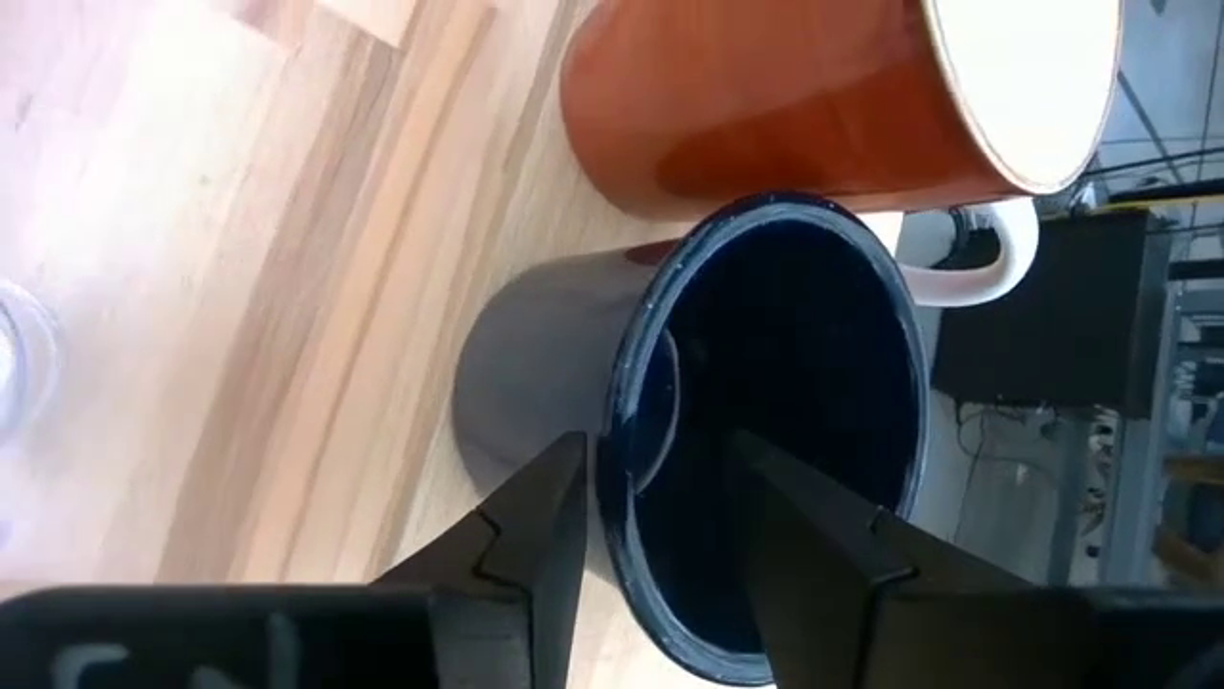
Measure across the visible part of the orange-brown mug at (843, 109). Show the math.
Real size ≈ 14.1 cm
Edges: (563, 109), (1106, 109)
Apparent size = 1106 - 563 = 543 px
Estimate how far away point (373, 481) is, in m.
0.319
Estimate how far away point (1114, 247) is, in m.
1.880
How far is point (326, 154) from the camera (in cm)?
29.4
